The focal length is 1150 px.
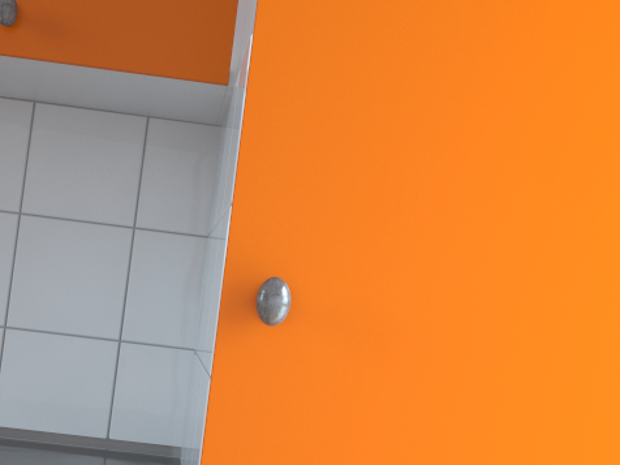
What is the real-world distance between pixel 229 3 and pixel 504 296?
0.73 m

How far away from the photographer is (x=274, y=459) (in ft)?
3.16

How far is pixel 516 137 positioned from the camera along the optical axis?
991 millimetres

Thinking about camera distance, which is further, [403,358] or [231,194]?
[231,194]

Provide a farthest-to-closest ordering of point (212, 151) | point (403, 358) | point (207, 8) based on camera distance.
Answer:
point (212, 151) > point (207, 8) > point (403, 358)

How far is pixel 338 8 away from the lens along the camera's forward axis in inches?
39.0

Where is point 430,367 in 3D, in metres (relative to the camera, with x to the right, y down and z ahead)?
(0.10, 0.11, 0.97)

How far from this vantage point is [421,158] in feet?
3.23

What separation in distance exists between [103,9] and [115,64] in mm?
75

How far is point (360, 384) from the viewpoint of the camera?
3.18ft

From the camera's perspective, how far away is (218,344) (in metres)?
0.97

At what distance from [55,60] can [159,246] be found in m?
0.45

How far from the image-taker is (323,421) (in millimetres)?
967

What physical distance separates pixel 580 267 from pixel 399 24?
0.84ft

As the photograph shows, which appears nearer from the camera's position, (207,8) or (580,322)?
(580,322)

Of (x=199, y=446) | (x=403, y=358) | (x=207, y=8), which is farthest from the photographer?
(x=207, y=8)

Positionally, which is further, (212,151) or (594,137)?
(212,151)

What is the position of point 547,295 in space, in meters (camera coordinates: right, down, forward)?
(0.20, 0.05, 0.98)

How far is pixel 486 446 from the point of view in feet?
3.19

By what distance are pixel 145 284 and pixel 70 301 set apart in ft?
0.41

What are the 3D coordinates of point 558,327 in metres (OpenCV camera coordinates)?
(0.21, 0.08, 0.98)

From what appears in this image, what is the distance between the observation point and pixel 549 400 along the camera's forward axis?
98 cm

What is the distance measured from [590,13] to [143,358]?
108cm
